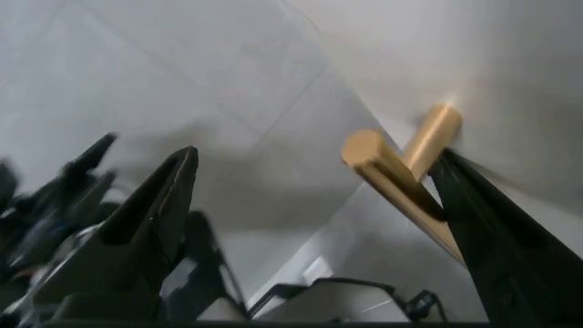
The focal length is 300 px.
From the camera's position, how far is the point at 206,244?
1.606ft

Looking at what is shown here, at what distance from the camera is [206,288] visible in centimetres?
43.7

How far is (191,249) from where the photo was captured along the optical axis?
0.48m

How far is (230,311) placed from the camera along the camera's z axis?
403mm

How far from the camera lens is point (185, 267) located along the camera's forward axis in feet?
1.55

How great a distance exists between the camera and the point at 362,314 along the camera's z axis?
518mm

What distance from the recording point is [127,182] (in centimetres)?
61.6

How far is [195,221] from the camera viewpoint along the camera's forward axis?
516 millimetres
